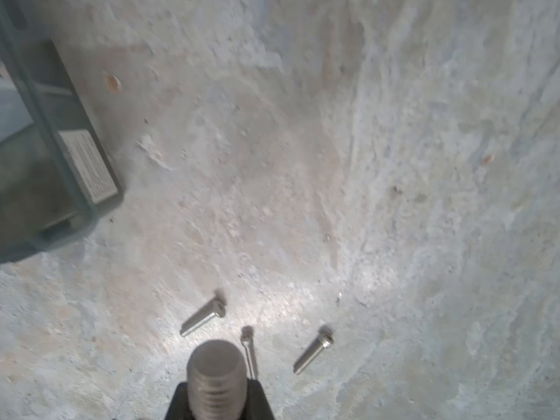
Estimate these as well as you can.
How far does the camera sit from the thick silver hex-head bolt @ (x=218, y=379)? 76mm.
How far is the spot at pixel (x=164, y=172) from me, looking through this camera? 170mm.
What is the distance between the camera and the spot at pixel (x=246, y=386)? 83mm.
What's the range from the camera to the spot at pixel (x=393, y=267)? 189mm.
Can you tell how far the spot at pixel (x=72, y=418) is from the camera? 217mm.
